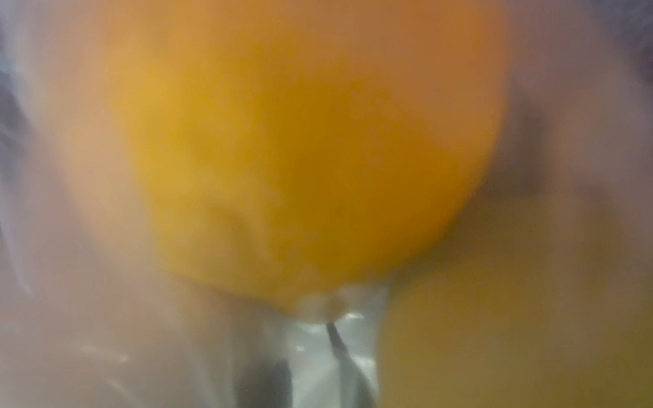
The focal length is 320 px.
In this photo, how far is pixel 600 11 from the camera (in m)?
0.071

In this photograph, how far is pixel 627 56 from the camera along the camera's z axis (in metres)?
0.072

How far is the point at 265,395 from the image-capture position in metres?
0.113

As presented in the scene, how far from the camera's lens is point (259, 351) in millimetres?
113
